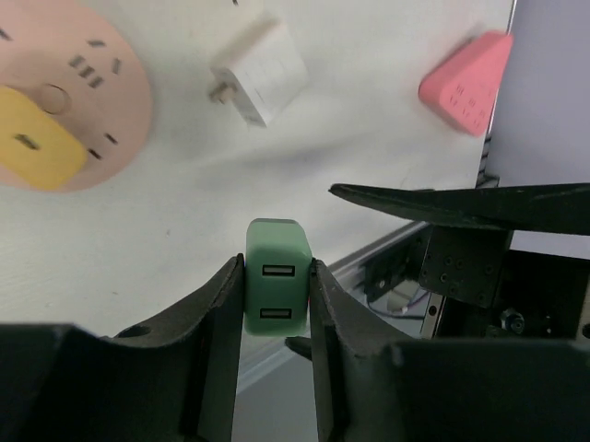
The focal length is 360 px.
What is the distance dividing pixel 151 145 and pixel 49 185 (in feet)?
0.33

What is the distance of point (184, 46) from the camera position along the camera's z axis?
244 millimetres

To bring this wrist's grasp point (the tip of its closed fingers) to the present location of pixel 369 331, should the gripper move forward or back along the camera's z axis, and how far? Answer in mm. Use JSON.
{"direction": "back", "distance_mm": 73}

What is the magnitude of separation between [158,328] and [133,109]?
17.3 centimetres

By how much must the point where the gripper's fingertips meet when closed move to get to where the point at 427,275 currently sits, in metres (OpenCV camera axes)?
(0.086, 0.014, 0.066)

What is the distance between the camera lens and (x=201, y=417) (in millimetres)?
71

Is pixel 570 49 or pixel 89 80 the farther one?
pixel 570 49

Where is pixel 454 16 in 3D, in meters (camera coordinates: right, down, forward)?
(0.192, -0.249, 0.428)

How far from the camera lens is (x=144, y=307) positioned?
0.954ft

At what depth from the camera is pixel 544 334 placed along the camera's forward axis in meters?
0.17

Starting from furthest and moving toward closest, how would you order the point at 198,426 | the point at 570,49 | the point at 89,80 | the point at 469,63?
the point at 570,49 > the point at 469,63 > the point at 89,80 > the point at 198,426

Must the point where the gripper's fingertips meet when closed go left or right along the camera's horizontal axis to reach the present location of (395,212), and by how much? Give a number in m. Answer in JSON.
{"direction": "right", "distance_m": 0.059}

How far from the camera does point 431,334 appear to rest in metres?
0.21

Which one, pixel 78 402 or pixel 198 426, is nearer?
pixel 78 402

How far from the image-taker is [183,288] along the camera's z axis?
310 millimetres

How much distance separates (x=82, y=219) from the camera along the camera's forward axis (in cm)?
23.9

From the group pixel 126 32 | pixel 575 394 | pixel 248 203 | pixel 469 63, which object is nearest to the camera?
pixel 575 394

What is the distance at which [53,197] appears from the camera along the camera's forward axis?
224 millimetres

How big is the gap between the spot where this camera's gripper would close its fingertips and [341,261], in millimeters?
306

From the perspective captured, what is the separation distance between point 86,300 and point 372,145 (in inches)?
12.58

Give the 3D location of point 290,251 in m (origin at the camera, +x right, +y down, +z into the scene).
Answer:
(-0.001, 0.011, 0.137)

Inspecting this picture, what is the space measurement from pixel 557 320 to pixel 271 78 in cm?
22.5

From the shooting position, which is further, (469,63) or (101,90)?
(469,63)

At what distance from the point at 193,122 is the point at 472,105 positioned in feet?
1.21

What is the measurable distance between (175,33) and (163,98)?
0.139ft

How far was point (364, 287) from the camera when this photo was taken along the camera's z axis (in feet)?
1.61

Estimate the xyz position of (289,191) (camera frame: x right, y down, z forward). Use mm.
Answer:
(-5, -30, 351)
